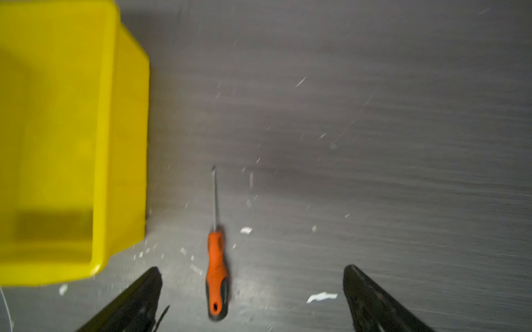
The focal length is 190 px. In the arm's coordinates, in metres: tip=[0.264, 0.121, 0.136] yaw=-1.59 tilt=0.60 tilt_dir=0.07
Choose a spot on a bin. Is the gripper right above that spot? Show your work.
Bin: at (74, 64)
Spot straight below the gripper: (268, 227)
Gap right in the image ≈ -0.238 m
Gap up in the image ≈ 0.183 m
Image right, in the arm's axes = (cos(yaw), sin(yaw)) = (cos(-1.59), sin(-1.59)) = (-0.019, -1.000)
Image up, in the arm's axes = (-sin(yaw), cos(yaw)) = (1.000, -0.019)
Move = gap right × image right + gap up × image up = -0.238 × (-0.019, -1.000) + 0.183 × (1.000, -0.019) = (0.188, 0.235) m
New position = tip + move = (0.264, 0.121) + (0.188, 0.235) = (0.452, 0.356) m
Length of the move = √(0.188² + 0.235²) = 0.301 m
Lined up (within 0.02 m)? 0.301 ≥ 0.02, so no
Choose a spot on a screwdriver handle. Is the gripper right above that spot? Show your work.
Screwdriver handle: at (217, 282)
Spot straight below the gripper: (268, 227)
Gap right in the image ≈ -0.056 m
Gap up in the image ≈ -0.052 m
Image right, in the arm's axes = (cos(yaw), sin(yaw)) = (cos(-1.59), sin(-1.59)) = (-0.019, -1.000)
Image up, in the arm's axes = (-sin(yaw), cos(yaw)) = (1.000, -0.019)
Move = gap right × image right + gap up × image up = -0.056 × (-0.019, -1.000) + (-0.052) × (1.000, -0.019) = (-0.051, 0.057) m
New position = tip + move = (0.264, 0.121) + (-0.051, 0.057) = (0.213, 0.178) m
Length of the move = √((-0.051)² + 0.057²) = 0.076 m
Lined up (within 0.02 m)? 0.076 ≥ 0.02, so no
